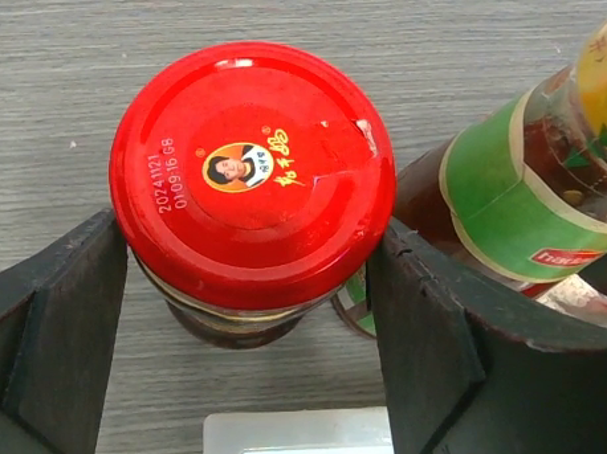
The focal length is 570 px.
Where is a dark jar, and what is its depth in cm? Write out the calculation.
Position in the image: (252, 159)
Edges: (143, 271), (357, 87)
Apparent size = sqrt((357 - 143)**2 + (271 - 87)**2) = 282 px
Actual size ~ 6.5 cm
Distance from the camera = focal length * actual size / apparent size = 570 * 6.5 / 282 = 13.1 cm
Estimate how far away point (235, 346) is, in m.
0.238
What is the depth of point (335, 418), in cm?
16.3
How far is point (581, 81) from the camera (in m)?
0.093
